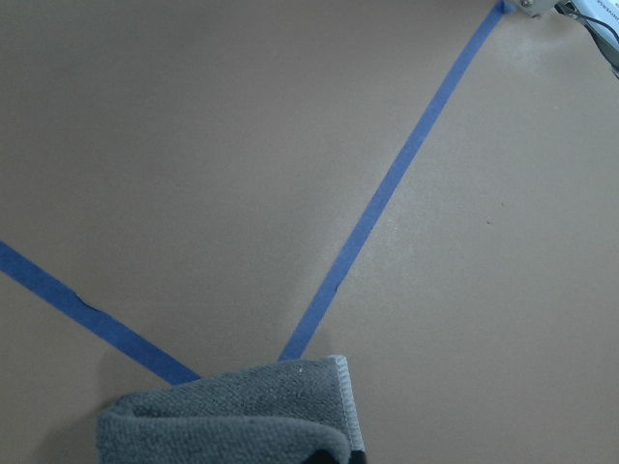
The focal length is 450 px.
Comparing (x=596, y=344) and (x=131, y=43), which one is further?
(x=596, y=344)

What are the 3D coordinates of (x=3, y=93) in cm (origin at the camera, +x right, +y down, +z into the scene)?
(-14.5, -6.7, 21.2)

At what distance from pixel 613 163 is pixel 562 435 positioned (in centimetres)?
22.3

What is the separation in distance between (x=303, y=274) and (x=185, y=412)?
0.092 meters

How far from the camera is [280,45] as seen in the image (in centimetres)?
27.4

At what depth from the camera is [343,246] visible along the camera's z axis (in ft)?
0.857

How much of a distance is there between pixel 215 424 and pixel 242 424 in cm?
1.1

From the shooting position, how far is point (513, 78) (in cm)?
34.5

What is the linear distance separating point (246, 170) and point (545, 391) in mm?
240

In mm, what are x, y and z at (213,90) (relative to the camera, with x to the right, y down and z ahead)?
(-54, -81, 252)

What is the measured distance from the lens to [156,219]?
22.6cm

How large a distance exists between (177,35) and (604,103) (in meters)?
0.352

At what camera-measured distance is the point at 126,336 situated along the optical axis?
209mm

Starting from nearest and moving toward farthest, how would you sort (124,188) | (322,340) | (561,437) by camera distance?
(124,188) < (322,340) < (561,437)

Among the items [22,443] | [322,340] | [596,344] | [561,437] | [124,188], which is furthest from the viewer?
[596,344]

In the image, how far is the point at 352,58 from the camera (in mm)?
292

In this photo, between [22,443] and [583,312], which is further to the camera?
[583,312]

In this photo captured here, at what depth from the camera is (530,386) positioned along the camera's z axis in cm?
29.1

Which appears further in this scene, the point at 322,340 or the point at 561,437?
the point at 561,437

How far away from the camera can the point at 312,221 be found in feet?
0.844

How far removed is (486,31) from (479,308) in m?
0.214

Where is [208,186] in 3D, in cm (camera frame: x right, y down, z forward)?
(-5.4, -2.6, 23.9)

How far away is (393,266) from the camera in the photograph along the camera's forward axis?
0.890 ft
